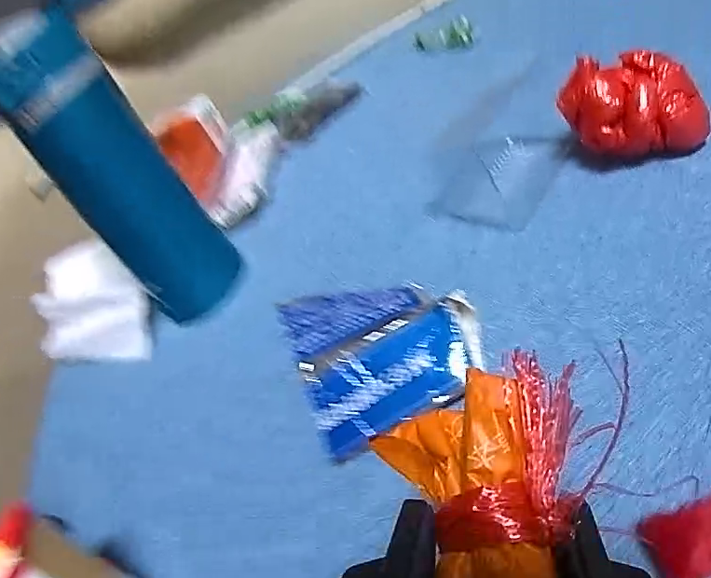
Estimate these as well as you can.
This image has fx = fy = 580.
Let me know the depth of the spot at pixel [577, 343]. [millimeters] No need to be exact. 216 millimeters
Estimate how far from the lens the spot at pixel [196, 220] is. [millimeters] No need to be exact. 353 millimeters
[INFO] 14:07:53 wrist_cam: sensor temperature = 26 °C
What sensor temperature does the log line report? 26 °C
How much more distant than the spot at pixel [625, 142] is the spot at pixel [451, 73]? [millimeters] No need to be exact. 194 millimeters
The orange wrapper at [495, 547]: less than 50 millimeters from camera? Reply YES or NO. NO
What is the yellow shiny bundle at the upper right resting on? The bundle is red, on a blue surface.
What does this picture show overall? A black gripper holds an orange plastic-wrapped item tied with red string above a blue surface scattered with packets, wrappers and a teal cylinder.
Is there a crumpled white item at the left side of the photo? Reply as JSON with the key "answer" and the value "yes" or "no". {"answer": "yes"}
